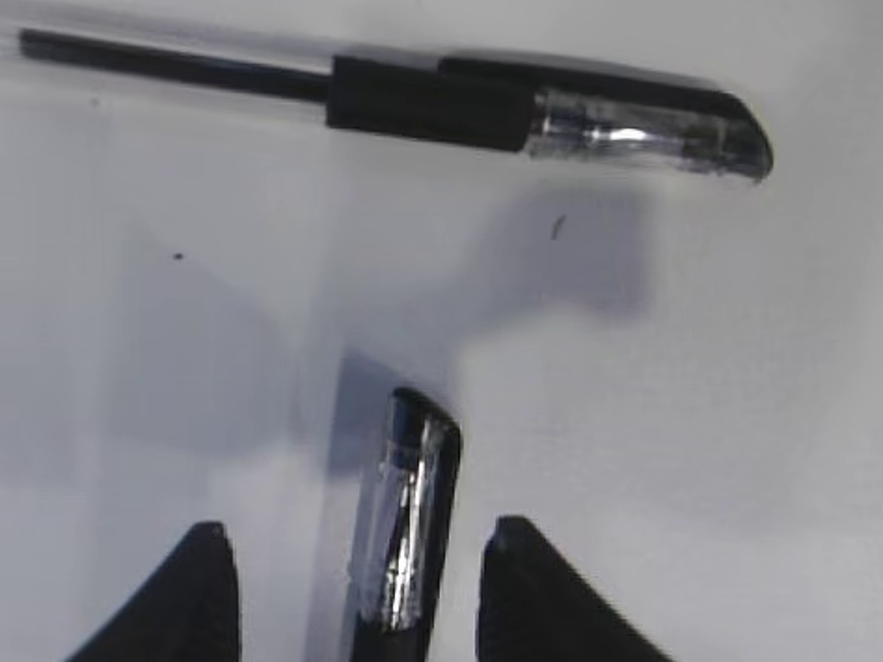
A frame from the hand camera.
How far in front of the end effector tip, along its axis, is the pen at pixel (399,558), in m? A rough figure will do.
0.02 m
